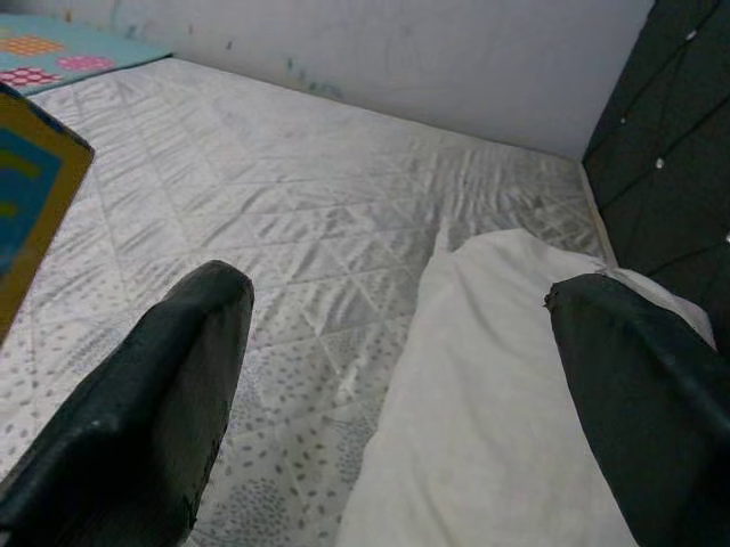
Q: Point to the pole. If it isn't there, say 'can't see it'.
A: can't see it
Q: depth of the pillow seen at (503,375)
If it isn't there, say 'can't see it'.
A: Approximately 357mm
